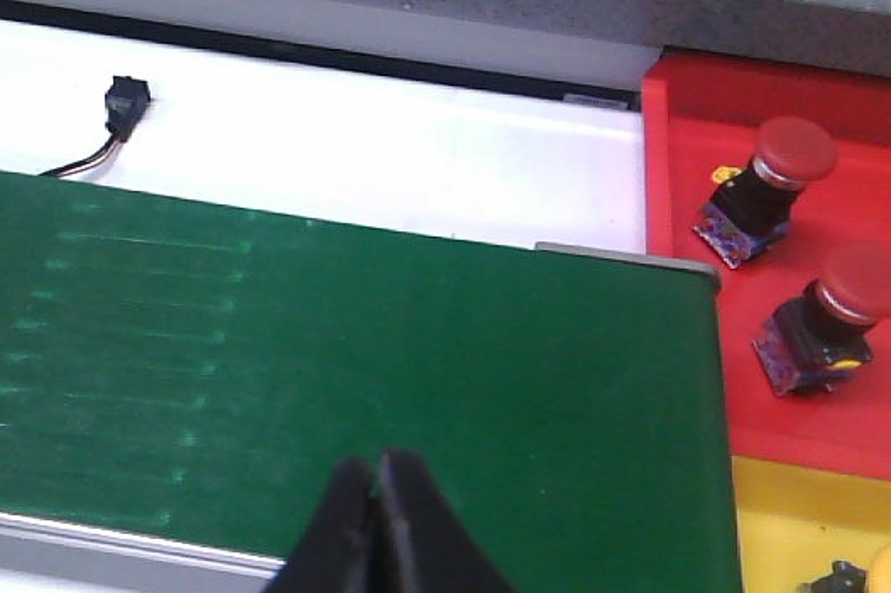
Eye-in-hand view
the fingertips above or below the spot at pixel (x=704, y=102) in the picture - below
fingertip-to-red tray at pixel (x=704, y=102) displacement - right 0.189 m, up 0.004 m and forward 0.402 m
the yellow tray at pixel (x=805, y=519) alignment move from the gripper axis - right 0.184 m and down 0.148 m
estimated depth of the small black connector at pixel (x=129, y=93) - 0.484 m
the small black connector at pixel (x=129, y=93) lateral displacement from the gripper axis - left 0.145 m
